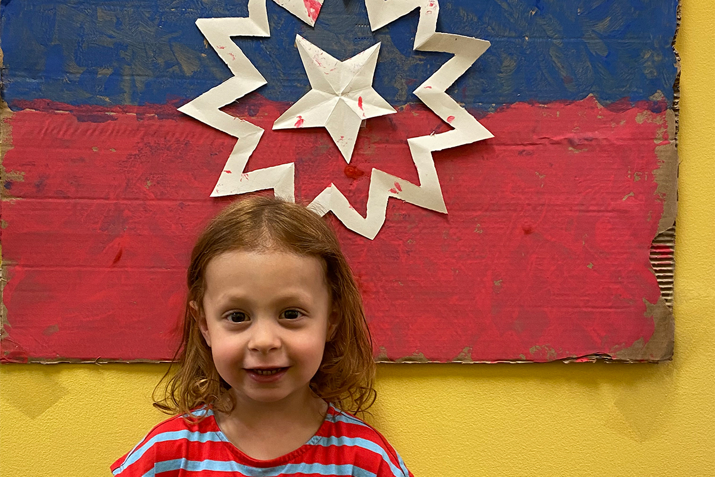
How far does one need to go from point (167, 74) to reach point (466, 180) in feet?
1.67

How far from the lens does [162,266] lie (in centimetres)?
98

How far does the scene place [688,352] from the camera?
3.38ft

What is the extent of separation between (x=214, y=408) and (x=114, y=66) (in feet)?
1.82

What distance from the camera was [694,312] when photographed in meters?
1.03

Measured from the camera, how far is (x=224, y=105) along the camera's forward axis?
0.97 metres

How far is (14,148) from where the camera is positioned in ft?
3.17

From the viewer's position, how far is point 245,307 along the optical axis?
79 cm

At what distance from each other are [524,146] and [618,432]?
0.50m

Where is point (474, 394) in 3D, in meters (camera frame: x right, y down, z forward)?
(0.19, 0.26, 1.01)

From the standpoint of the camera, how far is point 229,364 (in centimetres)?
80

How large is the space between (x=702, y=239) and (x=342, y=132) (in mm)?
631

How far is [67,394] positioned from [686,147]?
1106mm

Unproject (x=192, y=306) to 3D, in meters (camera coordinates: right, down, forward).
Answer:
(-0.24, 0.10, 0.88)

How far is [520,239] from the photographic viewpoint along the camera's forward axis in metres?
0.99

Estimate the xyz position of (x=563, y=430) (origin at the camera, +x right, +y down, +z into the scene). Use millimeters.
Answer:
(346, 322, 1020)

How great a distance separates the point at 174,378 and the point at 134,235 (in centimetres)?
24

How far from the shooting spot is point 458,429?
1014 mm
